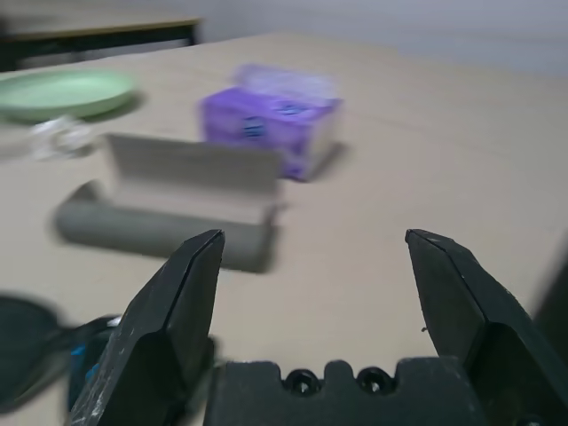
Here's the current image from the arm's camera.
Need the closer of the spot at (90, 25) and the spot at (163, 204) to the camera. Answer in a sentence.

The spot at (163, 204) is nearer the lens.

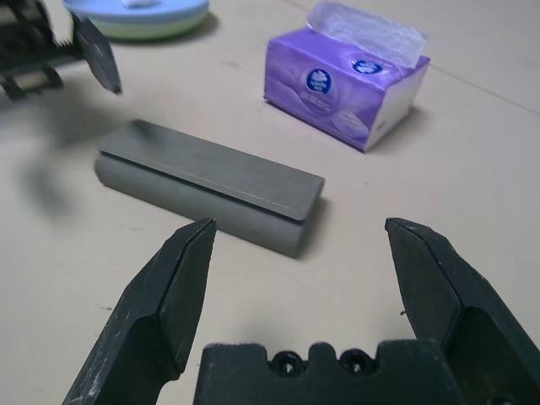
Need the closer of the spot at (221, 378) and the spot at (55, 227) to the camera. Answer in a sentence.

The spot at (221, 378) is nearer the lens.

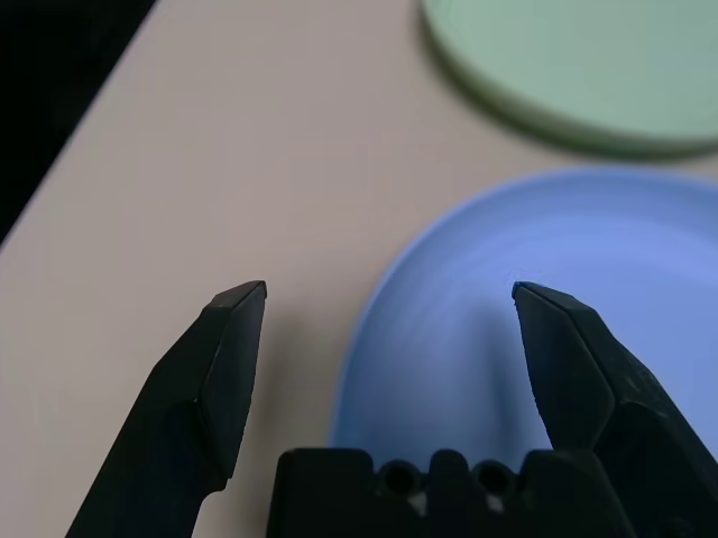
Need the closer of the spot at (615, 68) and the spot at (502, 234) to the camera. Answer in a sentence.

The spot at (502, 234) is nearer the lens.

